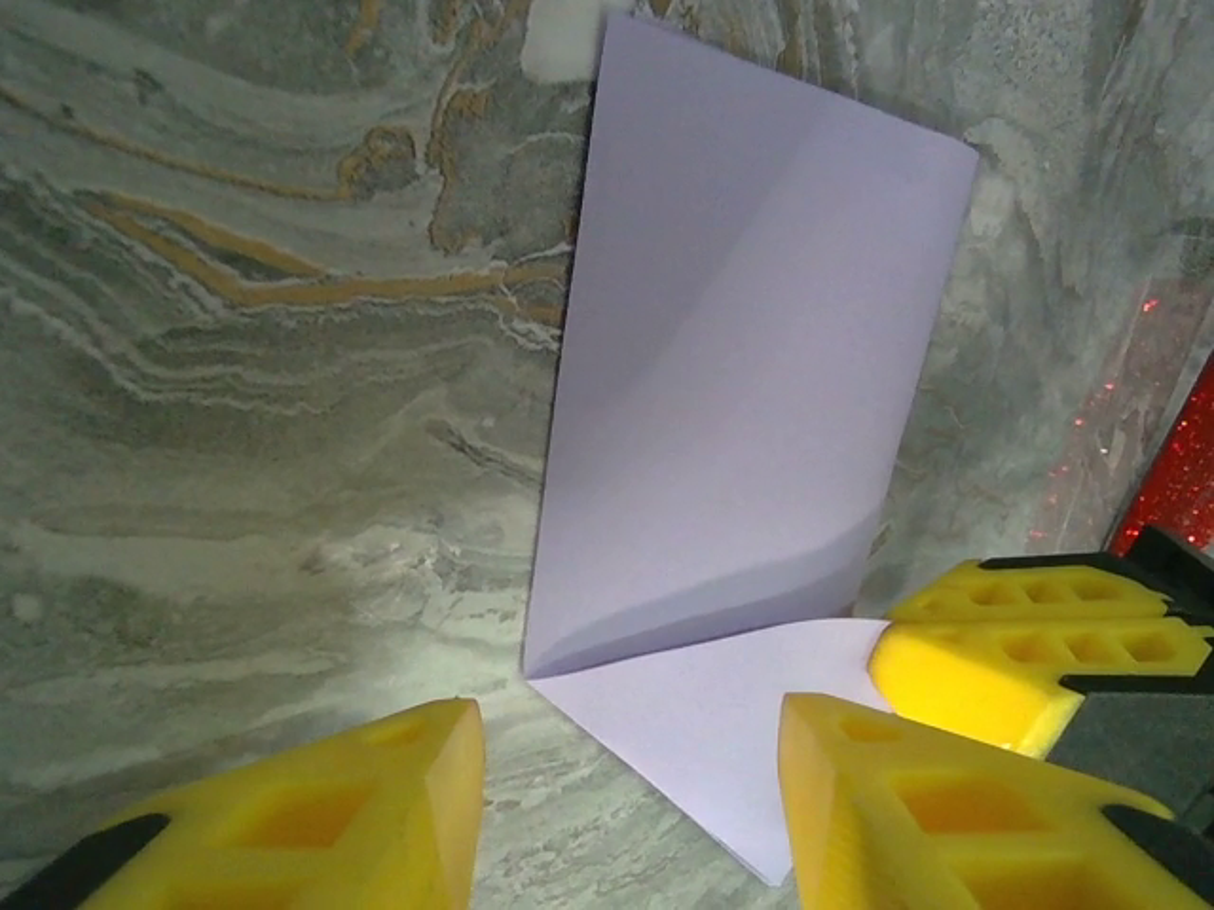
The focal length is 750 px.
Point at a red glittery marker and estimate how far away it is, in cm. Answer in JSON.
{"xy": [1173, 501], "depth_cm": 38.6}
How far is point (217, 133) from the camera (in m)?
0.070
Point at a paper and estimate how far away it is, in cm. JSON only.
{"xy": [769, 228], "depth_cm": 12.9}
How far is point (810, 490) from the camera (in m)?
0.167
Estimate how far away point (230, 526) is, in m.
0.082
